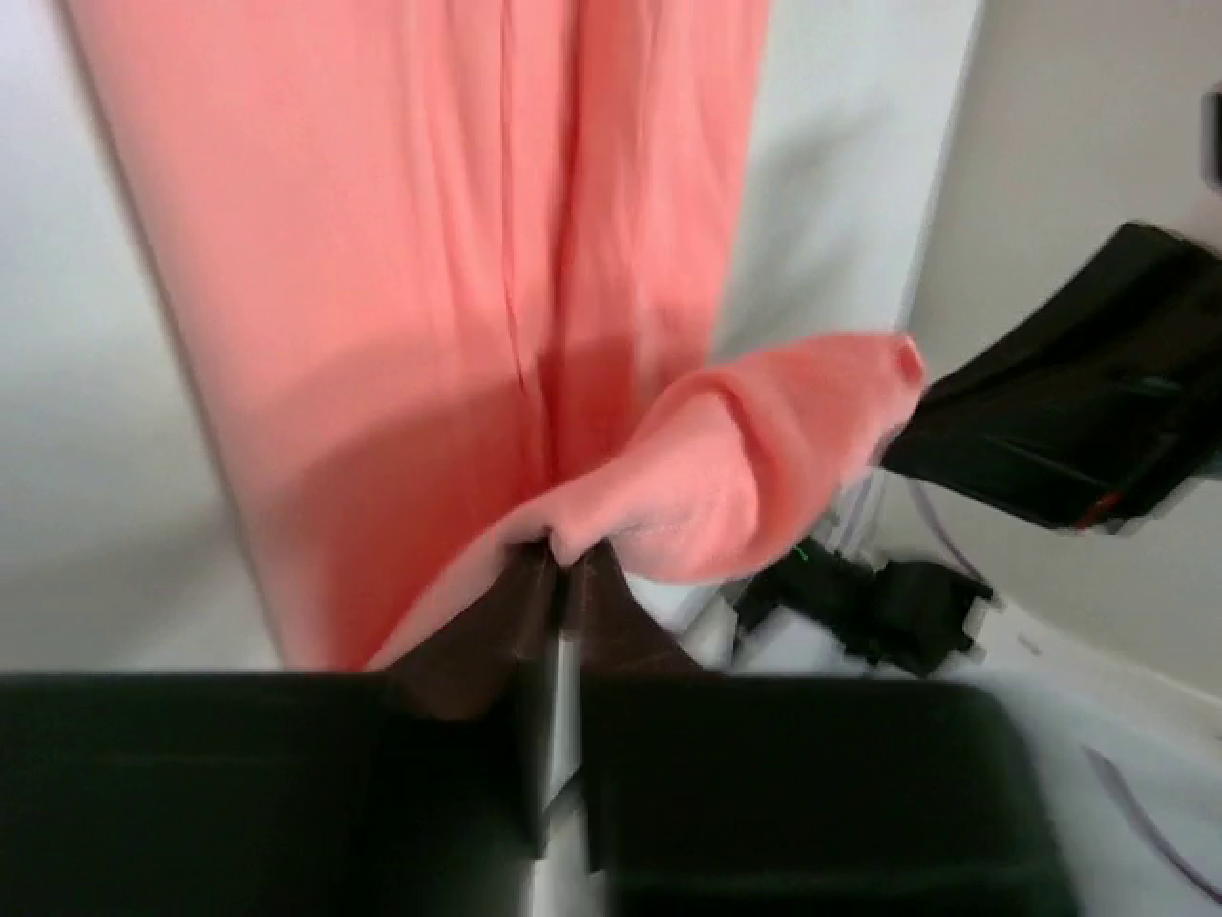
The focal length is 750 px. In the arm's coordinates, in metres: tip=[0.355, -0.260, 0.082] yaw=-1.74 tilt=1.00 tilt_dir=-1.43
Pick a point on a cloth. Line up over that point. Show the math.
Cloth: at (632, 251)
Spot straight below the gripper: (348, 445)
Gap right in the image: about 0.110 m
Gap up in the image: about 0.018 m
Image right, in the arm's axes = (cos(yaw), sin(yaw)) = (cos(-1.74), sin(-1.74)) = (-0.168, -0.986)
Image up, in the arm's axes = (-sin(yaw), cos(yaw)) = (0.986, -0.168)
Move = gap right * image right + gap up * image up = 0.110 * (-0.168, -0.986) + 0.018 * (0.986, -0.168) = (-0.001, -0.111) m
New position = tip + move = (0.355, -0.260) + (-0.001, -0.111) = (0.354, -0.371) m
Length of the move = sqrt((-0.001)^2 + (-0.111)^2) = 0.111 m
Lined up to begin with (within 0.02 m)? 0.111 >= 0.02, so no
